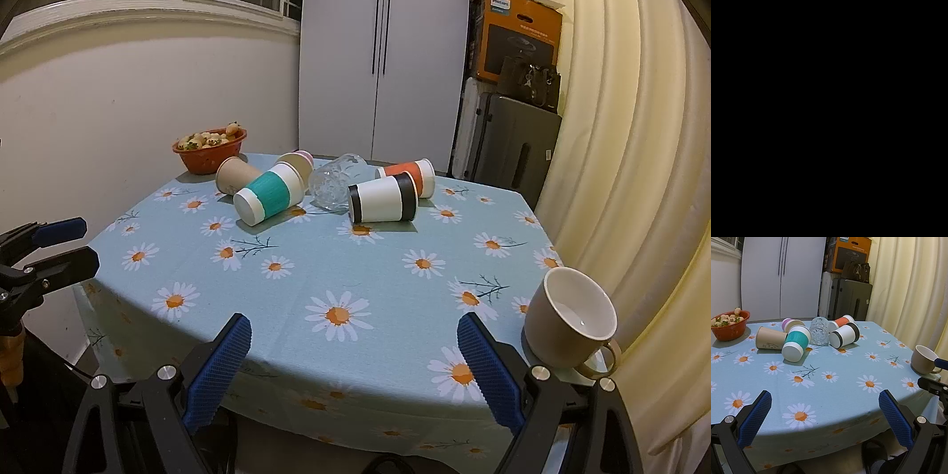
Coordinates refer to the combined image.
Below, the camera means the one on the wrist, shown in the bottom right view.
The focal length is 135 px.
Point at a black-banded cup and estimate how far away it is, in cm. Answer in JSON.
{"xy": [845, 336], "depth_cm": 42.5}
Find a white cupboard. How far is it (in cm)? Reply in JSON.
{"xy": [784, 263], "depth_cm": 126.7}
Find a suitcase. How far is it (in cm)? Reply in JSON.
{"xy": [847, 300], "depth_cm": 126.9}
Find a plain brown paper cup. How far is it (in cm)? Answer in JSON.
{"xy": [769, 339], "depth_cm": 35.7}
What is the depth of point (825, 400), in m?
0.264
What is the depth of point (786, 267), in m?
1.304
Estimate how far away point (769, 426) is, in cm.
19.5
